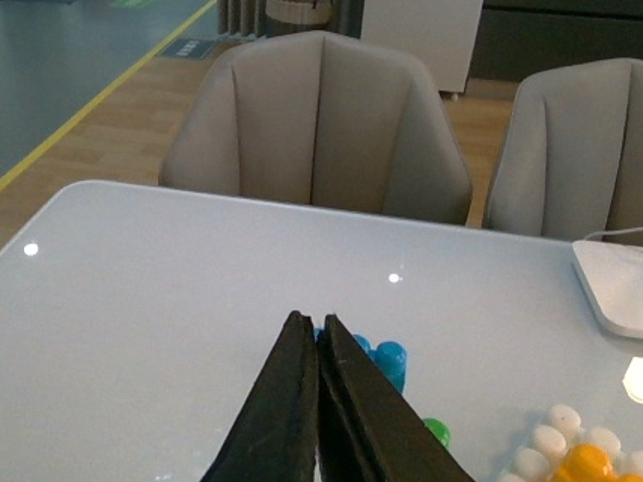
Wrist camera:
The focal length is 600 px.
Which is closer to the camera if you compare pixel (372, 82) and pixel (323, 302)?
Pixel (323, 302).
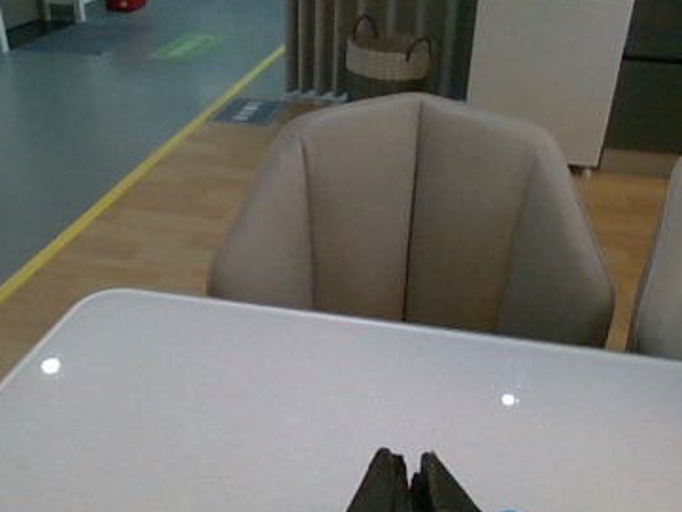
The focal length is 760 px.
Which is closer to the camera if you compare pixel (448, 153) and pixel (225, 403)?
Pixel (225, 403).
